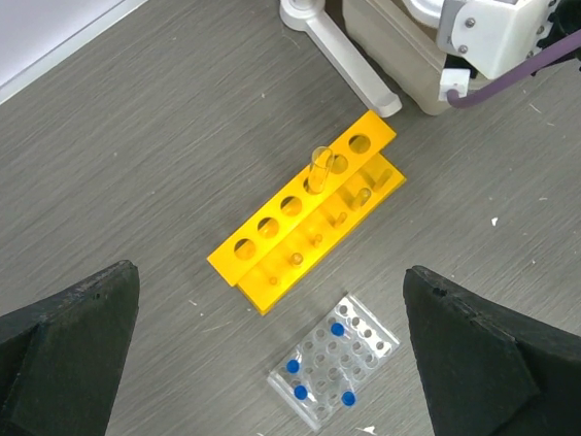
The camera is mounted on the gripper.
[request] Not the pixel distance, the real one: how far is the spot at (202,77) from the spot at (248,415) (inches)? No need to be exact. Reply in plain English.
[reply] I'd say 16 inches.
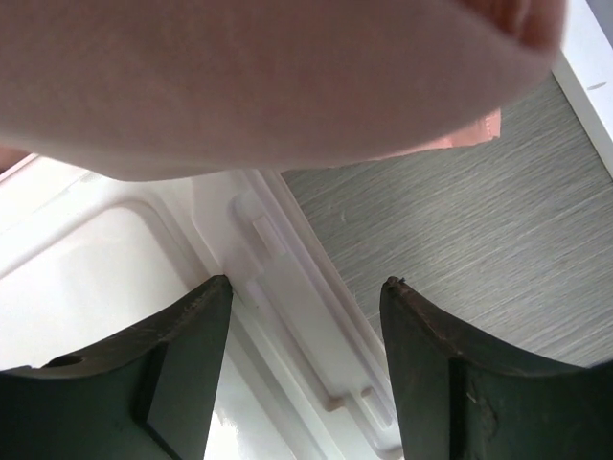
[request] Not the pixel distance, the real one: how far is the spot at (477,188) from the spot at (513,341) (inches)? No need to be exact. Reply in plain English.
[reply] I'd say 5 inches.
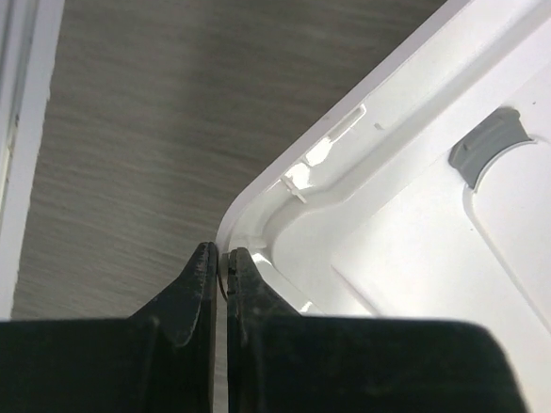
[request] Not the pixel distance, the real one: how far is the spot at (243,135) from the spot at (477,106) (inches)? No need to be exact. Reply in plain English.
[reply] I'd say 5 inches.
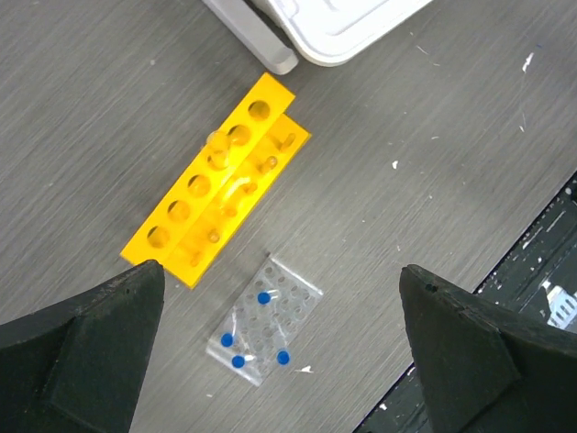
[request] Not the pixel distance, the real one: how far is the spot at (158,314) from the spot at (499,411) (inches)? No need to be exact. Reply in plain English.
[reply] I'd say 4 inches.
